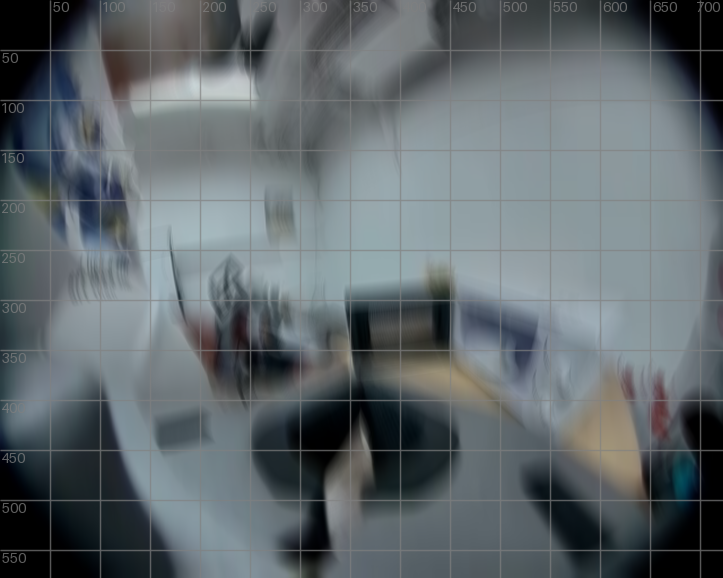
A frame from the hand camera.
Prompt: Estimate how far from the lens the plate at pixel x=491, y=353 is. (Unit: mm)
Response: 414

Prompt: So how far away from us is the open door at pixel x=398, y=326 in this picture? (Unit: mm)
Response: 537

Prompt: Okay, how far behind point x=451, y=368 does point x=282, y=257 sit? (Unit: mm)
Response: 2137

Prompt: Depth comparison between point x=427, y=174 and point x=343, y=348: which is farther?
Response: point x=427, y=174

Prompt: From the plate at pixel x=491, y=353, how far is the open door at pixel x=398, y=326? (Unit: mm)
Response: 301

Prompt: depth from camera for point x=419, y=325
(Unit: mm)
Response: 540

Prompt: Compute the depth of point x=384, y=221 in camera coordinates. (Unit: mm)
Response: 1701

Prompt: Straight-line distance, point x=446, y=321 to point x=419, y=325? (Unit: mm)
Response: 92

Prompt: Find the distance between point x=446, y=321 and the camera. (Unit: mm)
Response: 524

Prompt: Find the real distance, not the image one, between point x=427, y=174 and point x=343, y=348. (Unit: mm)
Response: 1450

